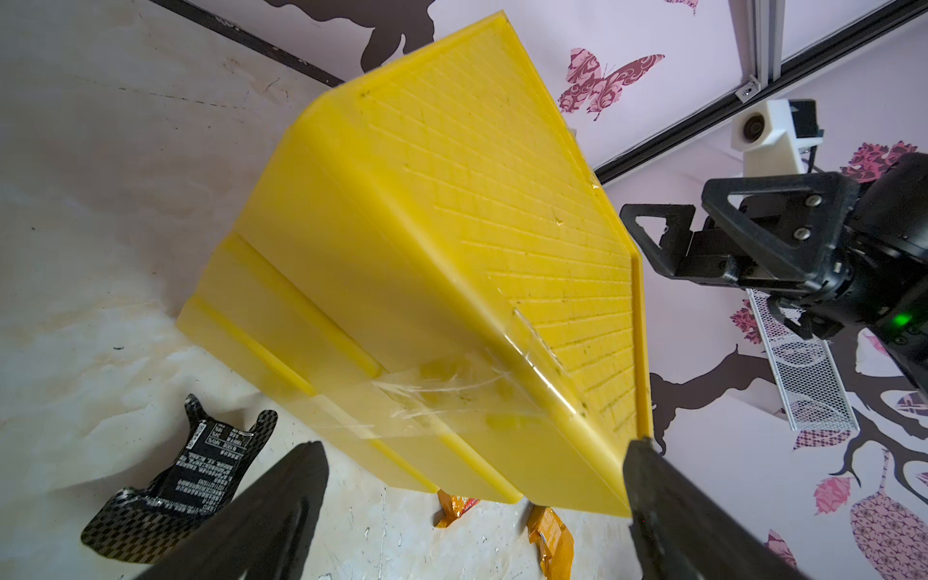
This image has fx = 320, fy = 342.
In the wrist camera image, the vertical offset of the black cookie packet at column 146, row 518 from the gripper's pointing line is 102 millimeters down.
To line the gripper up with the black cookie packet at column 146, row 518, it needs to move 176 millimeters to the left.
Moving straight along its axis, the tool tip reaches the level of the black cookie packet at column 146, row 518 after 40 millimeters.
